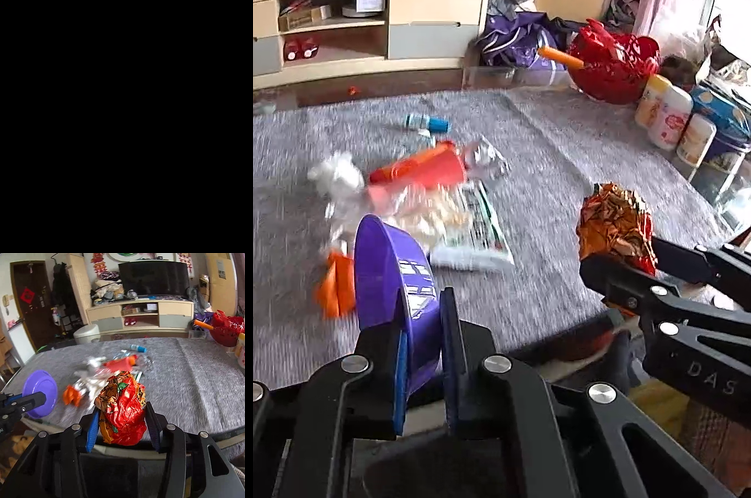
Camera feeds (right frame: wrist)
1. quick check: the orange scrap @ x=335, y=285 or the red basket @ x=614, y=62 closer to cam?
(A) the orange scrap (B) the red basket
A
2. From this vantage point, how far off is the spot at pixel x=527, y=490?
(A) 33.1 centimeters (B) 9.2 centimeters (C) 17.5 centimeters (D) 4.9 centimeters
D
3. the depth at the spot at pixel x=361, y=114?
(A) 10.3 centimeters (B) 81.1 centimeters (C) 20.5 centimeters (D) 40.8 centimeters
D
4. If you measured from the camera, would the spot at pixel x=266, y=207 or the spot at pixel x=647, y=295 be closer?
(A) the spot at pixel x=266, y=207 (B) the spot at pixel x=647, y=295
B
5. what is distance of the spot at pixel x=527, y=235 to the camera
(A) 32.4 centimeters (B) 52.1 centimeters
A
